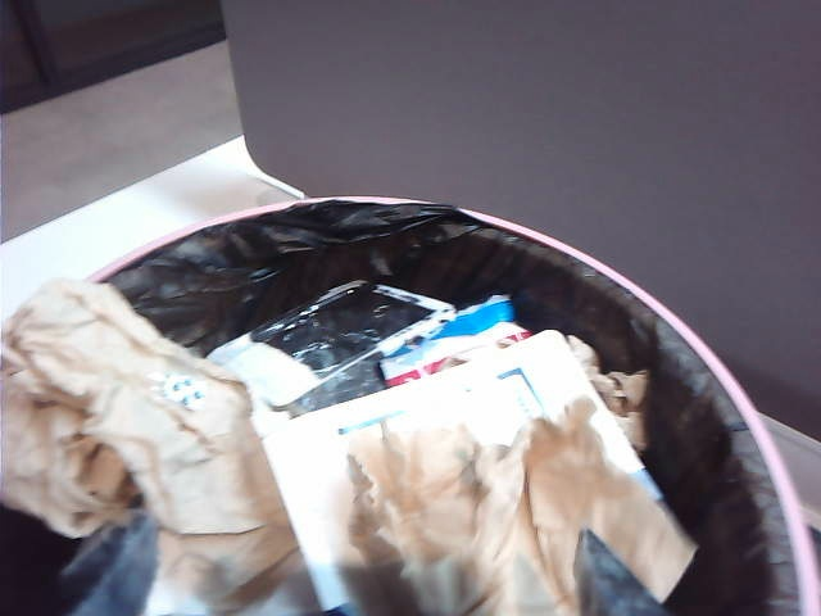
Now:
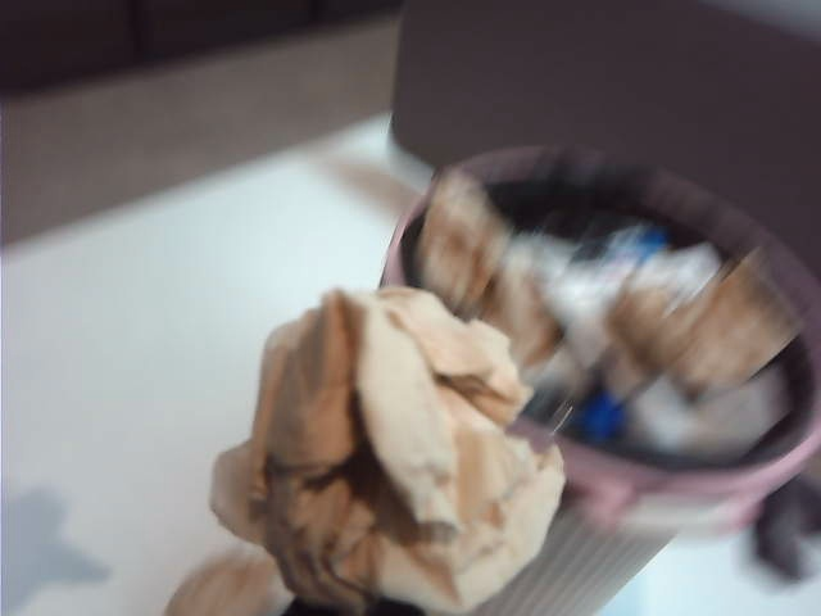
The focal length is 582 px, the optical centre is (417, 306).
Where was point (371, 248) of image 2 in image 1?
hidden
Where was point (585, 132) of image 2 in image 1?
[472, 108]
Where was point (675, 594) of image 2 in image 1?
out of view
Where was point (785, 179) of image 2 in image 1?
[736, 144]
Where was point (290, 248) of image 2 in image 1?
hidden
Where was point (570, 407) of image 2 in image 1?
out of view
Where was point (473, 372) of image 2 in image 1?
moved
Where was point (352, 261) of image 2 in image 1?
hidden
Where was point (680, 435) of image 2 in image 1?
out of view
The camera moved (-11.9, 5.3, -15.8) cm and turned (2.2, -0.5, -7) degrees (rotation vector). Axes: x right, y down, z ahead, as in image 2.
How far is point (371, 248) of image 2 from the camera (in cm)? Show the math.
In image 1: hidden, so can't triangulate
Depth ≈ 77.4 cm
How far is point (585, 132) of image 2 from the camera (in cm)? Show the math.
In image 1: (472, 108)
Lens distortion: small
With the camera's turn undone = (472, 108) rotated by (-2.2, 0.5, 7) degrees = (499, 141)
Shift in x = 499 − 585 = -86 px
Pixels from centre = 499 − 417 = 82 px
Depth = (focal length × move right − pixels from centre × move ahead) ÷ shift = (582 × (-11.9) − 82 × (-15.8)) ÷ (-86) = (-6925.8 − (-1295.6)) ÷ (-86) = -5630.2 ÷ (-86) = 65.5 cm
